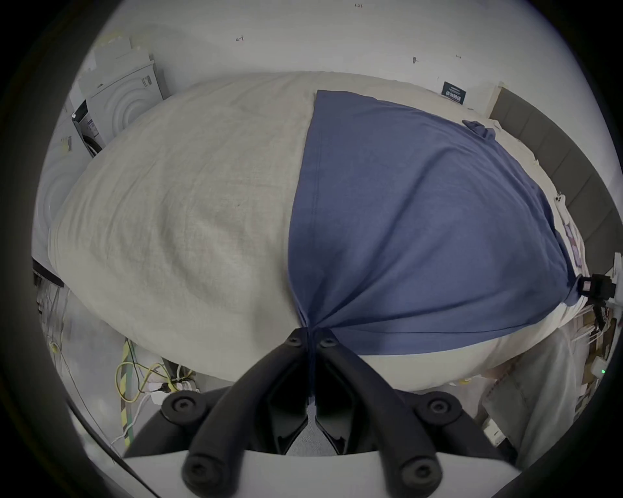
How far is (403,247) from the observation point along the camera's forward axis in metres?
0.148

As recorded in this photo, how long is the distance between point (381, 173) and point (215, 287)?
20.3 centimetres

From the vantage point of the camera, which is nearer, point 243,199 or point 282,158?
point 243,199

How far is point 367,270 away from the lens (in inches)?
5.45

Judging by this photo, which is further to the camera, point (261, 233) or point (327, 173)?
point (327, 173)

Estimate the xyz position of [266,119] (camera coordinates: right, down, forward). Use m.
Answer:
(-0.077, -0.220, 0.254)

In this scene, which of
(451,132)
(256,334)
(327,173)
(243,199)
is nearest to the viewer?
(256,334)

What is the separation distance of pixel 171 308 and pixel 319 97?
0.454m

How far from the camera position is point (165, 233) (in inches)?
5.75

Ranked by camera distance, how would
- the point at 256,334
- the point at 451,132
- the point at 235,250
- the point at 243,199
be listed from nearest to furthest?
the point at 256,334 → the point at 235,250 → the point at 243,199 → the point at 451,132

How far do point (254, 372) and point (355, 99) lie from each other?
0.487 meters

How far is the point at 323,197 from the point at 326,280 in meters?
0.081

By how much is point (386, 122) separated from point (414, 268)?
284 millimetres

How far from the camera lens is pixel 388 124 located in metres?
0.264

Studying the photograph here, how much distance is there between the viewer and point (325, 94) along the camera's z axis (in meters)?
0.328

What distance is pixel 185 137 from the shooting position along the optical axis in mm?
243

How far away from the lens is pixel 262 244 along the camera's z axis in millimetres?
146

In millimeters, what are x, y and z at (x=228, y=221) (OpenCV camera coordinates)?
(-76, -25, 154)

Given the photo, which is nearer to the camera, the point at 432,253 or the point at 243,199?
the point at 432,253

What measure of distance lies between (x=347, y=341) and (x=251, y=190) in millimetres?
161

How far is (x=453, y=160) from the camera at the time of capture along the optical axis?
230 millimetres

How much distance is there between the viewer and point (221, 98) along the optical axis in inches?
14.01

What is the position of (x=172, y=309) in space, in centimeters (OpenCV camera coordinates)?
(-11.6, 5.0, 11.8)
